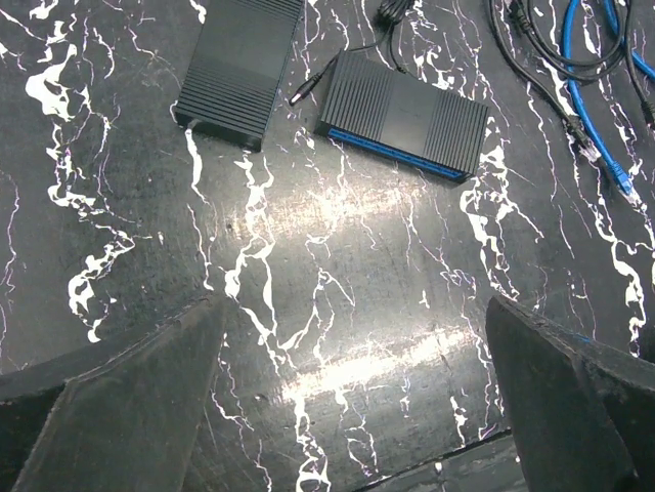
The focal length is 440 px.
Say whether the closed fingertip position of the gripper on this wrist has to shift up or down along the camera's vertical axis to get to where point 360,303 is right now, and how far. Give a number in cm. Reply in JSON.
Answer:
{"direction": "down", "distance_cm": 2.9}

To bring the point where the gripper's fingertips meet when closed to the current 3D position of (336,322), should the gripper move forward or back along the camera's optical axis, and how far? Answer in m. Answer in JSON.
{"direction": "forward", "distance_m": 0.213}

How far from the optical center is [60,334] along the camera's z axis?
0.326 m

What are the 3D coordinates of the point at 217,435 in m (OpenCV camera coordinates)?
(-0.082, 0.142, 0.337)

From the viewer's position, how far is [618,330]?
0.410 meters

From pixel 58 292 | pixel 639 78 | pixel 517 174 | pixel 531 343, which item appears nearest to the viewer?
pixel 531 343

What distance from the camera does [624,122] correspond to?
436 millimetres

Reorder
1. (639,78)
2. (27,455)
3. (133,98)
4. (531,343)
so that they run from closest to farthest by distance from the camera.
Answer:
(27,455)
(531,343)
(133,98)
(639,78)

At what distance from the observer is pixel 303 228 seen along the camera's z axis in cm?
36.5

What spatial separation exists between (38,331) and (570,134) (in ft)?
1.594

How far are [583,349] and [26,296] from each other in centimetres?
35.5

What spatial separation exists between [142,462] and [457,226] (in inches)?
13.28

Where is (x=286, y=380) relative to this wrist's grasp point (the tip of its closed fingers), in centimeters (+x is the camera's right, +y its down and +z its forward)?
(-4.1, 8.7, 20.1)

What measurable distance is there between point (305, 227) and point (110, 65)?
193 millimetres

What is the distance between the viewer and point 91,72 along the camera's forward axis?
1.139ft

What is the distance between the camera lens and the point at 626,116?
43.7cm

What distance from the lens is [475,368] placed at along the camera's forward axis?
1.245ft

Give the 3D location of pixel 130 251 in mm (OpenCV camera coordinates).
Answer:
(-146, 4, 340)

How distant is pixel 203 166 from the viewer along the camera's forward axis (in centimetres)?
35.5

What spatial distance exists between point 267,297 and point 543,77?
34.1 cm

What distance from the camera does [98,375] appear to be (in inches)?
3.25

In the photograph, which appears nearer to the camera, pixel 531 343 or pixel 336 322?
pixel 531 343

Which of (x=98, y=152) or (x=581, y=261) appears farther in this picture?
(x=581, y=261)

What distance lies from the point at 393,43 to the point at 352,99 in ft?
0.284

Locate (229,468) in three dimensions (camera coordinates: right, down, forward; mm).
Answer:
(-73, 168, 336)

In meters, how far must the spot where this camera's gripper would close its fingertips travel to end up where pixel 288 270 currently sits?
0.214
